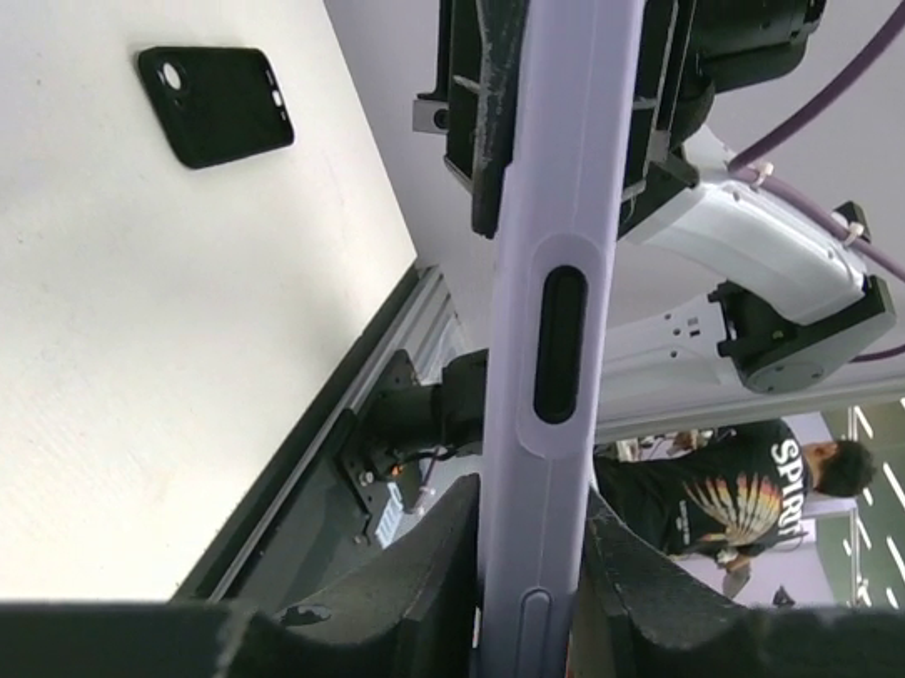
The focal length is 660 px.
Input: Is the black case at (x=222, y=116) within a radius of 100 cm around the gripper fingertips?
Output: Yes
